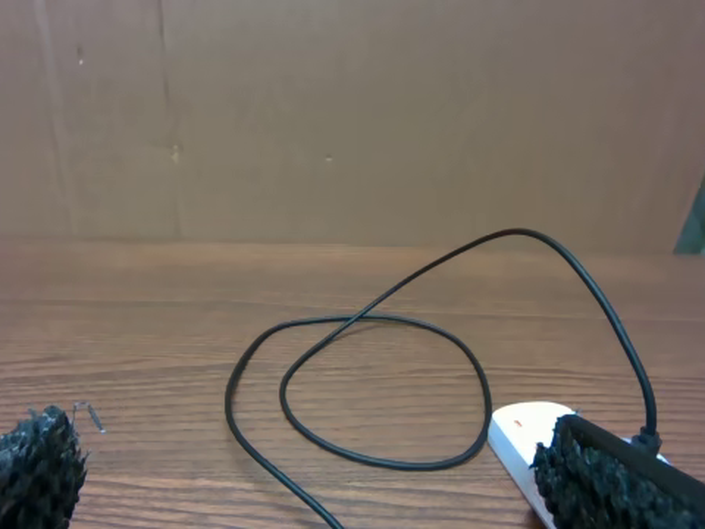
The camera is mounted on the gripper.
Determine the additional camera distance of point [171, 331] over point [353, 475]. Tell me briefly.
Depth-wise, point [171, 331] exceeds point [353, 475] by 0.129 metres.
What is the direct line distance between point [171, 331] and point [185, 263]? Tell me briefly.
In the real scene, point [171, 331] and point [185, 263] are separated by 0.143 metres, point to point.
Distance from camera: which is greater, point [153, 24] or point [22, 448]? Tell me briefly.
Of the pair point [153, 24] and point [22, 448], the one farther out is point [153, 24].
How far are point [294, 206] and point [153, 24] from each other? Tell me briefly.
The direct distance between point [294, 206] and point [153, 24] works out to 0.265 metres.
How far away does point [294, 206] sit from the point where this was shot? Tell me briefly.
Point [294, 206] appears at a camera distance of 0.615 metres.
